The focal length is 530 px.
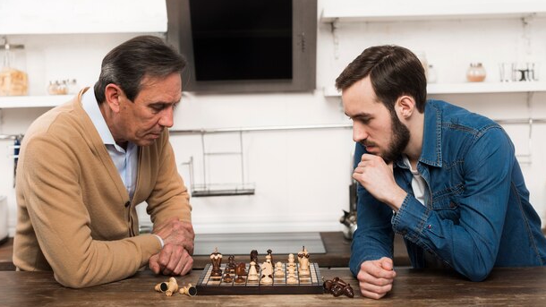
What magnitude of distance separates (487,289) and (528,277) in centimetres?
17

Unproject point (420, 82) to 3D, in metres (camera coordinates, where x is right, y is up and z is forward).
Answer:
(0.44, 0.21, 1.59)

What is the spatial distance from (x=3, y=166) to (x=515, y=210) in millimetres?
2623

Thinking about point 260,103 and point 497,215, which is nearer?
point 497,215

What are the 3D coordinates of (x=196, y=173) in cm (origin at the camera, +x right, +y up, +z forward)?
(-42, -11, 296)

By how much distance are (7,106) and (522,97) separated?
8.87 feet

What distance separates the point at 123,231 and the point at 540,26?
2402mm

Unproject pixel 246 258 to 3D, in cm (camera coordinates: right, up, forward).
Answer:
(-12, -48, 246)

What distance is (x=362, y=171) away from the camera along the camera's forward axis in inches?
61.5

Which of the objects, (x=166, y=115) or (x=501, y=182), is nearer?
(x=501, y=182)

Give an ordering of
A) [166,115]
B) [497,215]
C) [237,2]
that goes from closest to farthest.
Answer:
[497,215]
[166,115]
[237,2]

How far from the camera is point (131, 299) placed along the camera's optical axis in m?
1.36

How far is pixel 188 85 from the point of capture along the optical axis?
281 cm

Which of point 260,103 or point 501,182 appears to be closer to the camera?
point 501,182

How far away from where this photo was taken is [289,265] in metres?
1.53

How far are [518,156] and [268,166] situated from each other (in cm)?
138

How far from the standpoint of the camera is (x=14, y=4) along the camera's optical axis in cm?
285

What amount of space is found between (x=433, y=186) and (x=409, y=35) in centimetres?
148

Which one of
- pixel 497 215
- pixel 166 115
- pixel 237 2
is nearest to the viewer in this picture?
pixel 497 215

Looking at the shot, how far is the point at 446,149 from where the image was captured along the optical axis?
5.15ft

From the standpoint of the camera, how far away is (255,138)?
2.95m

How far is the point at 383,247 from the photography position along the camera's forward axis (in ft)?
5.34

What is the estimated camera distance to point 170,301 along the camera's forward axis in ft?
4.39
